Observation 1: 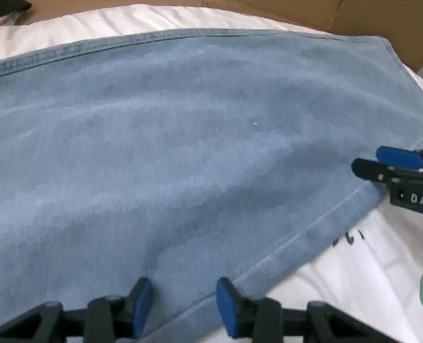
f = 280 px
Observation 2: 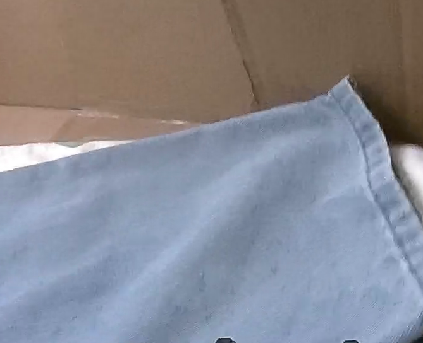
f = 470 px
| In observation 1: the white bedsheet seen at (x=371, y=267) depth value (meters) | 0.171 |
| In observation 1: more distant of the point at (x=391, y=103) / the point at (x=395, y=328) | point at (x=391, y=103) |
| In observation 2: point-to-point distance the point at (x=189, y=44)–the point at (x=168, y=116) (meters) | 0.095 |
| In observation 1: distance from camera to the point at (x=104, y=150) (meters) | 0.164 |
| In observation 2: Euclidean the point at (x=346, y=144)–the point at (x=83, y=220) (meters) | 0.196 |
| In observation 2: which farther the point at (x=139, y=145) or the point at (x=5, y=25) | point at (x=5, y=25) |
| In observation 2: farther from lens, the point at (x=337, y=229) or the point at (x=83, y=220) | point at (x=83, y=220) |
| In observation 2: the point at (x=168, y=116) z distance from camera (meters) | 0.450 |
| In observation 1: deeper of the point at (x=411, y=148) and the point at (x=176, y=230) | point at (x=411, y=148) |
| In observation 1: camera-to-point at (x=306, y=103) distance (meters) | 0.231 |
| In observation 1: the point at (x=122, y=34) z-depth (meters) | 0.240 |
